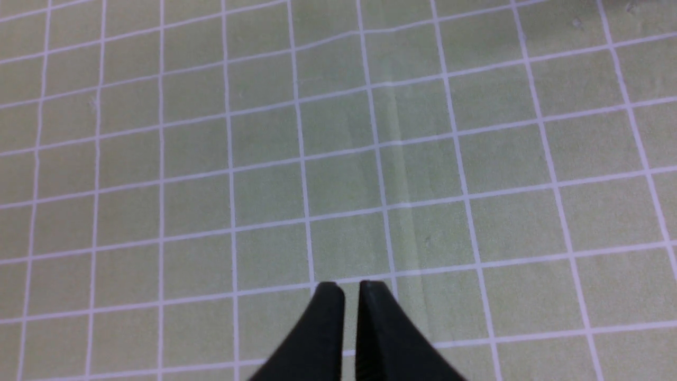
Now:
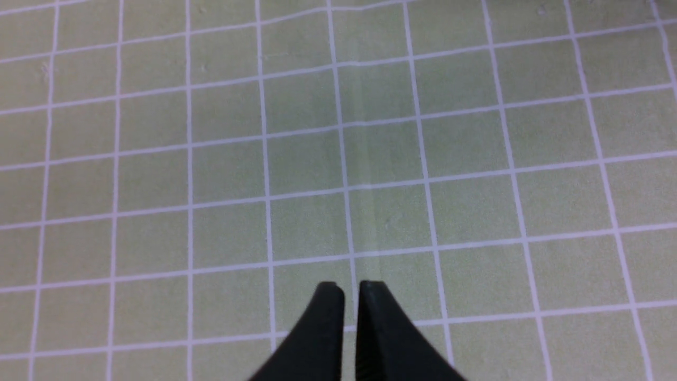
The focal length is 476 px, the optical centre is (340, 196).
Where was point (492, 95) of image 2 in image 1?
[530, 109]
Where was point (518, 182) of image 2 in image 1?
[561, 196]
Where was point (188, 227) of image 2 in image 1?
[231, 250]
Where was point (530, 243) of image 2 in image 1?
[577, 258]
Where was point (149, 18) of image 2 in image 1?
[189, 49]
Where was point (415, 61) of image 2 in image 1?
[450, 78]
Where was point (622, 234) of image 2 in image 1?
[673, 246]
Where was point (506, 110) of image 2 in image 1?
[545, 123]
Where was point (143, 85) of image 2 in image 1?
[185, 114]
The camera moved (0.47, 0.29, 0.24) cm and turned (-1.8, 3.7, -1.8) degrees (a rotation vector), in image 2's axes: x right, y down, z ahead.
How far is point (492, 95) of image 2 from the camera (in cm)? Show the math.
Same point in image 1: (530, 109)
Lens distortion: small
Corrected for the turn = (530, 109) rotated by (1.8, -3.7, 1.8) degrees = (499, 101)
Disparity in x = 499 - 492 = 7 px, too small to triangulate
Estimated depth ≈ 27.9 cm
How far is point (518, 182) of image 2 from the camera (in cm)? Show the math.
Same point in image 1: (561, 196)
Lens distortion: small
Corrected for the turn = (561, 196) rotated by (1.8, -3.7, 1.8) degrees = (525, 188)
Disparity in x = 525 - 518 = 7 px, too small to triangulate
Estimated depth ≈ 26.5 cm
